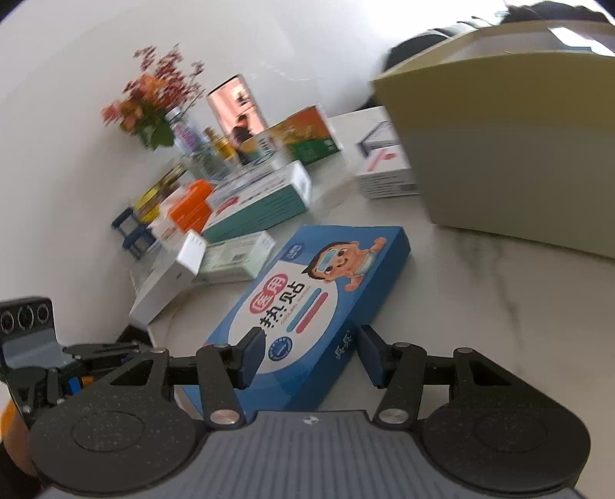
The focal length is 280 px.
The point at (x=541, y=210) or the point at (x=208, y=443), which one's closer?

The point at (x=208, y=443)

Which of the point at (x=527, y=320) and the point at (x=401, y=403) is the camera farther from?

The point at (x=527, y=320)

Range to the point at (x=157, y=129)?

521 mm

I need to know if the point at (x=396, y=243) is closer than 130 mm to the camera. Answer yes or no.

No

